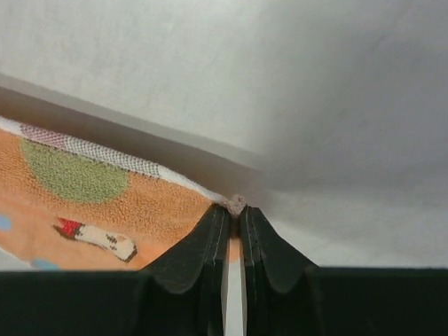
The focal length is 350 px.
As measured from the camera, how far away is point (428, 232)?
0.497 ft

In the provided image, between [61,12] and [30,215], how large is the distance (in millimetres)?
150

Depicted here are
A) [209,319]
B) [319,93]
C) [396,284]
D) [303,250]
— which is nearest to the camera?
[396,284]

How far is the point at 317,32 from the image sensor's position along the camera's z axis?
0.333 ft

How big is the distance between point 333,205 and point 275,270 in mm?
88

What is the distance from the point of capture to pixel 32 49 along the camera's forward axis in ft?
0.45

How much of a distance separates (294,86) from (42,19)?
92mm

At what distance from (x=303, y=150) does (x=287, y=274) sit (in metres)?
0.07

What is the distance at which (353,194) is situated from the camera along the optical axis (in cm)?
14.7

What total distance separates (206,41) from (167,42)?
0.046 feet

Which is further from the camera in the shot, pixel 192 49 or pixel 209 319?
pixel 192 49

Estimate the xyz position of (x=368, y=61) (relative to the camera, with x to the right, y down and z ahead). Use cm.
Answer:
(4.4, -3.2, 10.4)

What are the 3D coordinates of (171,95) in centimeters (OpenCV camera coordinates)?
(-2.0, -2.8, 13.5)

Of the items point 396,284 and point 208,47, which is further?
point 208,47

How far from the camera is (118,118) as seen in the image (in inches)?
5.95

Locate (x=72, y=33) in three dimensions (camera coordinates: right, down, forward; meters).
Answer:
(-0.054, -0.048, 0.126)

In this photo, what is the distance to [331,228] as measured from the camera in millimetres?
168

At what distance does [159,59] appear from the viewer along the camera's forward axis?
0.12 m

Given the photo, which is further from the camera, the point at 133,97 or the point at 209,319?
the point at 133,97

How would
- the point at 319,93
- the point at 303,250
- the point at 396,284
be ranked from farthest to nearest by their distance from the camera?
the point at 303,250 → the point at 319,93 → the point at 396,284

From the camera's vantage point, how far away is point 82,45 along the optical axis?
0.13 meters

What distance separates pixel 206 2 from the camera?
0.10 m
